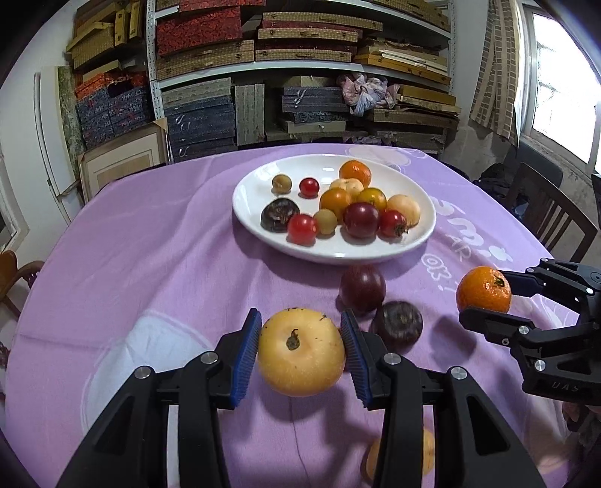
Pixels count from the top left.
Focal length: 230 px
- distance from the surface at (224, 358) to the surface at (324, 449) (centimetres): 10.1
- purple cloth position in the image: (150, 263)
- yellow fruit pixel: (301, 353)
